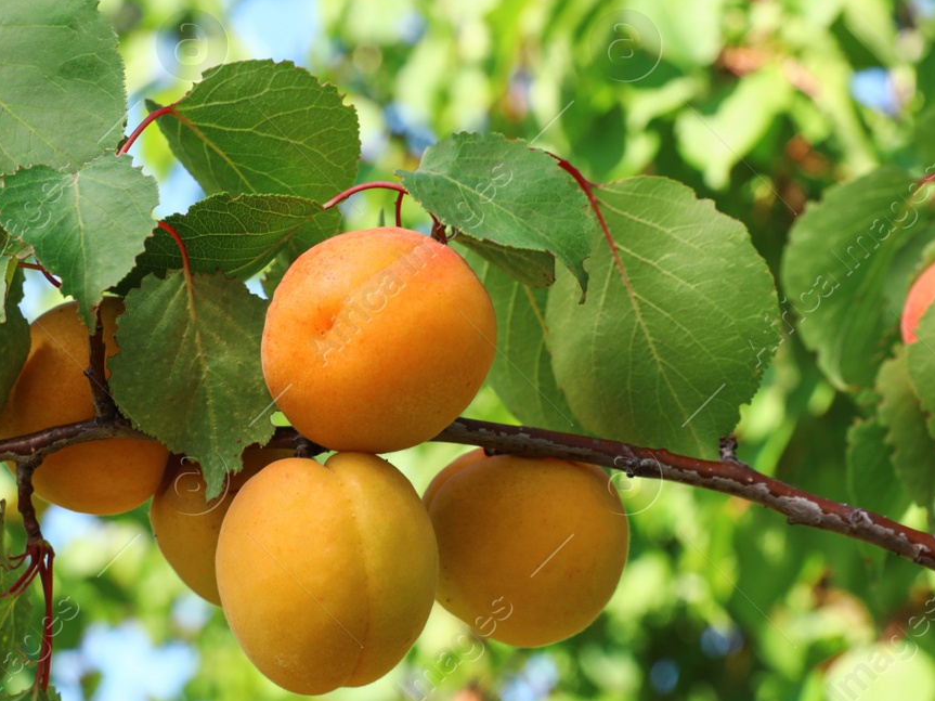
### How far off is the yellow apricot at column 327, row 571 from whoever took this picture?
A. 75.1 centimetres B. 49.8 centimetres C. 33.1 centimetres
C.

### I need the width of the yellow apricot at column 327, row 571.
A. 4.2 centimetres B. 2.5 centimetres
A.

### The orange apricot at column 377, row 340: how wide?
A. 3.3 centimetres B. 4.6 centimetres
B.

